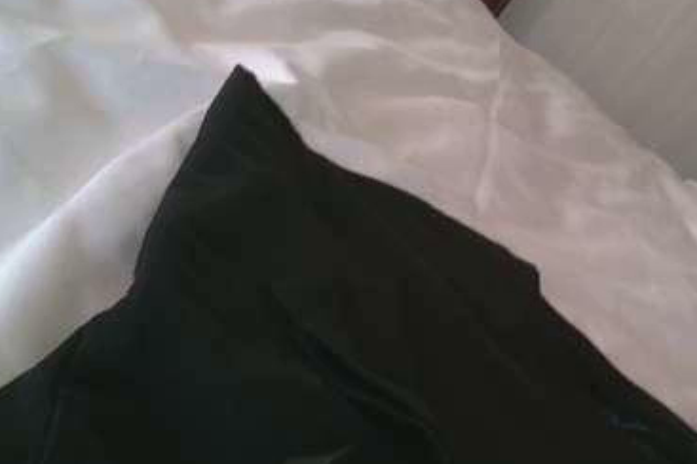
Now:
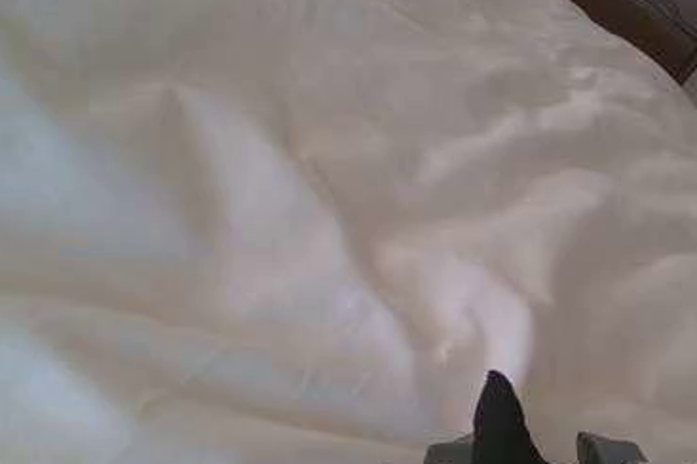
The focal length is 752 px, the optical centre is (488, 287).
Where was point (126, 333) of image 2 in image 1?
[17, 28]
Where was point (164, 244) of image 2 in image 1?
[28, 2]
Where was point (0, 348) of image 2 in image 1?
out of view
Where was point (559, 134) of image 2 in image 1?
[349, 5]
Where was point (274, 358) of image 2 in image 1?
[117, 65]
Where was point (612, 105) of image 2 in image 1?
out of view
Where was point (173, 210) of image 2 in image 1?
out of view
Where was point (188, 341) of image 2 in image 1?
[59, 41]
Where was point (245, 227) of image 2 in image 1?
[86, 5]
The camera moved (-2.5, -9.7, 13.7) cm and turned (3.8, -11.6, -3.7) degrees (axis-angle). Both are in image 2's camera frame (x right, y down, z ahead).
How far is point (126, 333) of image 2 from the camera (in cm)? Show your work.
In image 1: (17, 28)
Lens distortion: small
With the camera's turn undone = (17, 28) rotated by (-3.8, 11.6, 3.7) degrees = (228, 82)
Shift in y = 82 - 333 = -251 px
Pixels from centre = 82 - 287 = -205 px
Depth = (focal length * move down - pixels from centre * move ahead) / shift = (752 * (-9.7) - (-205) * 13.7) / (-251) = (-7294.4 - (-2808.5)) / (-251) = -4485.9 / (-251) = 17.9 cm
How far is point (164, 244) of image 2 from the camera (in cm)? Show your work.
In image 1: (28, 2)
Lens distortion: small
With the camera's turn undone = (28, 2) rotated by (-3.8, 11.6, 3.7) degrees = (239, 59)
Shift in y = 59 - 244 = -185 px
Pixels from centre = 59 - 287 = -228 px
Depth = (focal length * move down - pixels from centre * move ahead) / shift = (752 * (-9.7) - (-228) * 13.7) / (-185) = (-7294.4 - (-3123.6)) / (-185) = -4170.8 / (-185) = 22.5 cm
